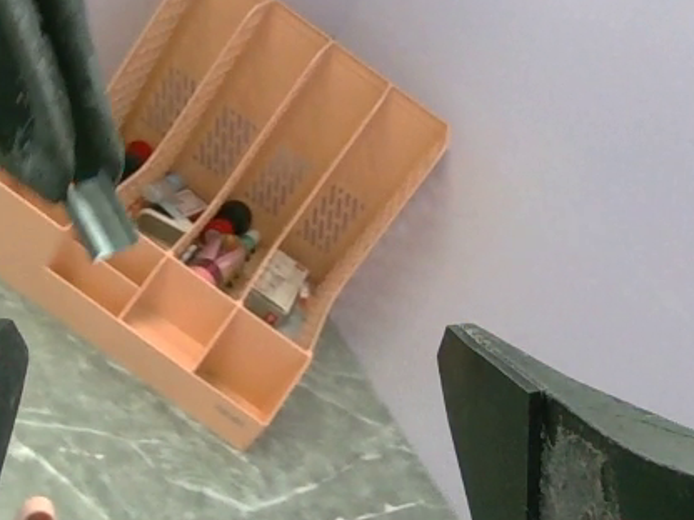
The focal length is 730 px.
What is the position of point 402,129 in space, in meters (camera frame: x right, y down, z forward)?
(0.060, -0.147, 0.825)

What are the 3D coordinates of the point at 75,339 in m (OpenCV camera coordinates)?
(-0.245, 0.072, 0.630)

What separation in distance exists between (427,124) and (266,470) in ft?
1.346

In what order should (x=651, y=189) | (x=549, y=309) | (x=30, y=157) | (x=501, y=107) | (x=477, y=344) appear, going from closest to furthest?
(x=477, y=344) < (x=30, y=157) < (x=651, y=189) < (x=549, y=309) < (x=501, y=107)

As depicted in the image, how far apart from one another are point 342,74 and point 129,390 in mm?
416

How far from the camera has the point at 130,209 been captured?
2.609 feet

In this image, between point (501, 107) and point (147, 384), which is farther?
point (501, 107)

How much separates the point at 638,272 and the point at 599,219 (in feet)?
0.204

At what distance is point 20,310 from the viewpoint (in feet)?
2.017

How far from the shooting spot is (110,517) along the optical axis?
20.86 inches

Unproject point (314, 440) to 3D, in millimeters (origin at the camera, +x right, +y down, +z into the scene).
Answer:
(-35, 182, 733)

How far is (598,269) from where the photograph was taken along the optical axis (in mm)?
720

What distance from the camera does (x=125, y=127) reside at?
0.882m

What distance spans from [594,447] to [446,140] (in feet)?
2.413

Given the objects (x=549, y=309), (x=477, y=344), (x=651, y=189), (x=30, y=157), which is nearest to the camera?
(x=477, y=344)

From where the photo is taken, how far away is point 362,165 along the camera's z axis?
853 mm

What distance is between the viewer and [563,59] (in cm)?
76.1

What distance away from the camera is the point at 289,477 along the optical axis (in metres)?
0.674

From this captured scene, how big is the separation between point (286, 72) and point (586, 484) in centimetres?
77.3

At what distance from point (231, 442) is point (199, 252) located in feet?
0.738

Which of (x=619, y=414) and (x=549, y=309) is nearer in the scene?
(x=619, y=414)

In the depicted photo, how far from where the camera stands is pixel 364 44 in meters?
0.938
